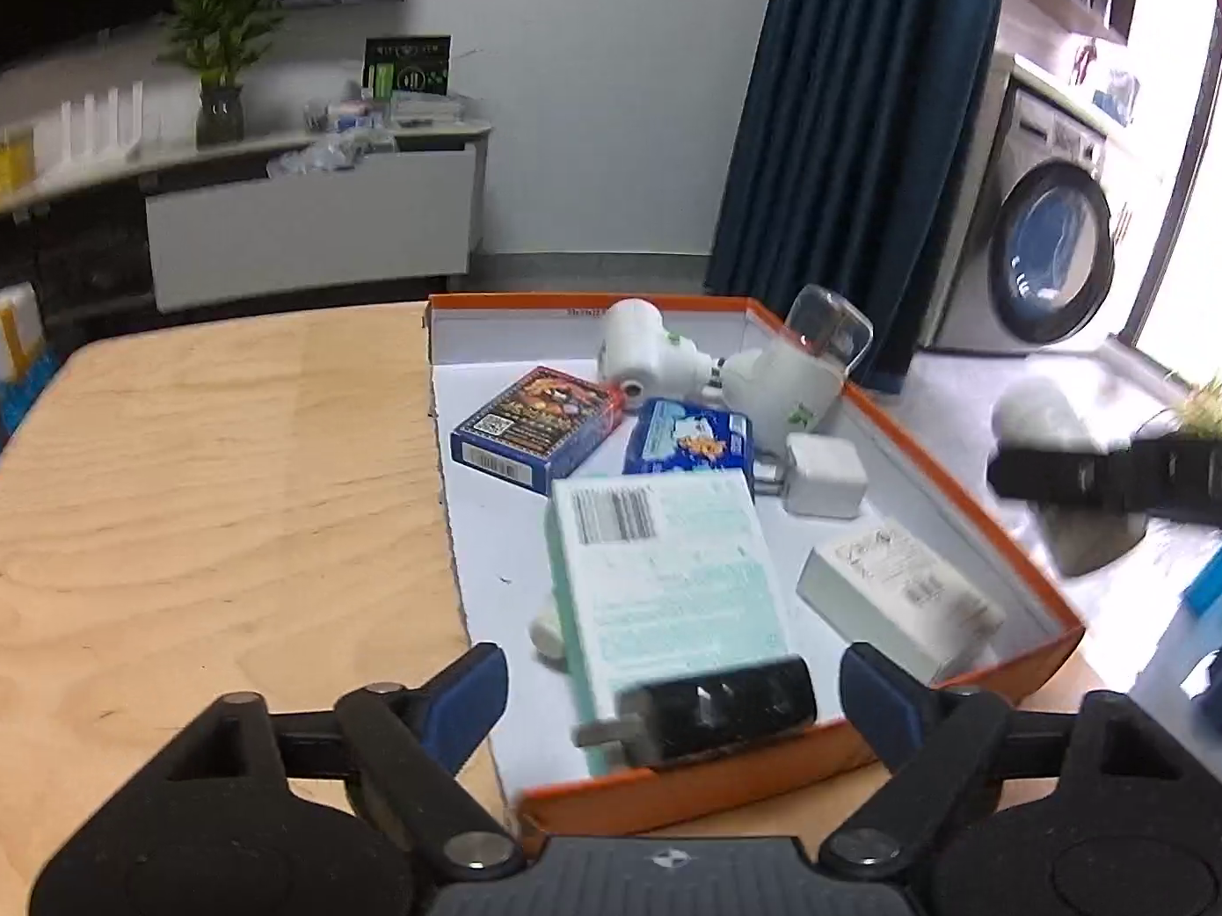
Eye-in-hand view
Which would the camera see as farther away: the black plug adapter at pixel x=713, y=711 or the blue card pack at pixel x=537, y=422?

the blue card pack

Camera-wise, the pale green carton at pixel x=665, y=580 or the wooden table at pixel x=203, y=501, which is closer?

the pale green carton

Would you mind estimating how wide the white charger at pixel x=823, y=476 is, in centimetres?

4.3 centimetres

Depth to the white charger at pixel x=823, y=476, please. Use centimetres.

32.0 centimetres

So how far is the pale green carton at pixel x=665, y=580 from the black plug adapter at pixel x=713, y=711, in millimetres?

51 millimetres

